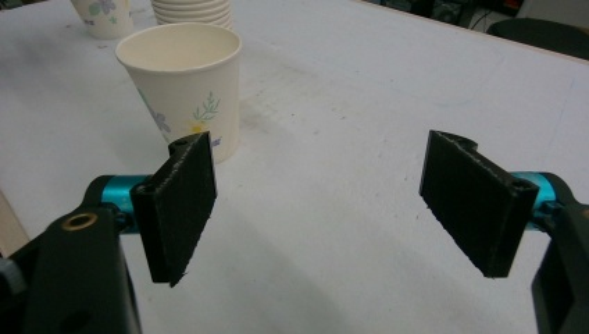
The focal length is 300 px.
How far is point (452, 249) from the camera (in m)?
0.176
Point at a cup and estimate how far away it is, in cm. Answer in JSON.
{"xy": [178, 59], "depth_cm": 20.8}
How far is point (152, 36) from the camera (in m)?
0.195
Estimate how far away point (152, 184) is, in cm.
7.7
